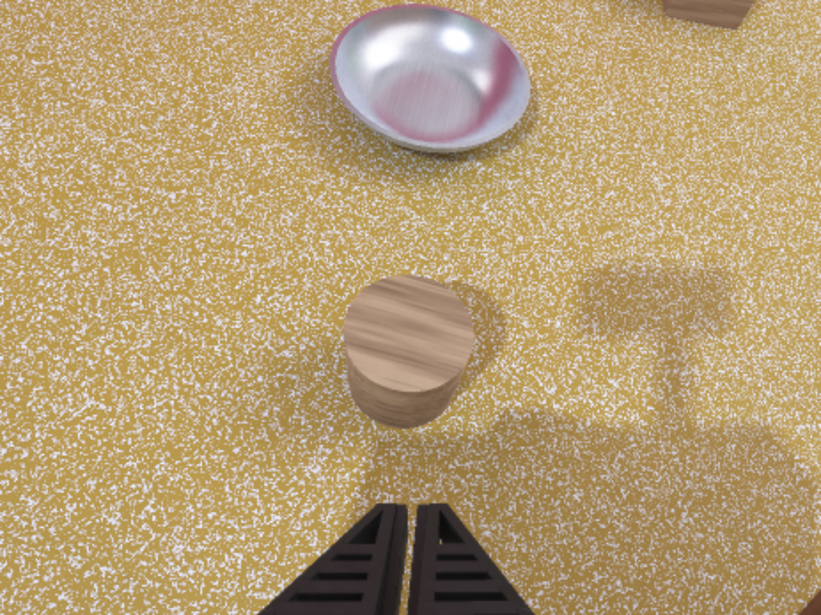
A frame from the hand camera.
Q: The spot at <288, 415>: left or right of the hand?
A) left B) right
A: A) left
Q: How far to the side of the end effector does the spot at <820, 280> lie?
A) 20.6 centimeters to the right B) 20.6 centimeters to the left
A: A) 20.6 centimeters to the right
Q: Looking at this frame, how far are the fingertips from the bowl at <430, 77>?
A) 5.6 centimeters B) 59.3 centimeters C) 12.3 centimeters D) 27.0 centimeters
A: D) 27.0 centimeters
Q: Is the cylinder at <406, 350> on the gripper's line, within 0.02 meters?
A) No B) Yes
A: B) Yes
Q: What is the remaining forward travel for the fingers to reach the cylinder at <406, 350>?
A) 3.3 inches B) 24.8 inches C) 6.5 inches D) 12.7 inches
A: A) 3.3 inches
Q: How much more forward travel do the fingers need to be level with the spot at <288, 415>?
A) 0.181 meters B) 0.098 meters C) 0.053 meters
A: B) 0.098 meters
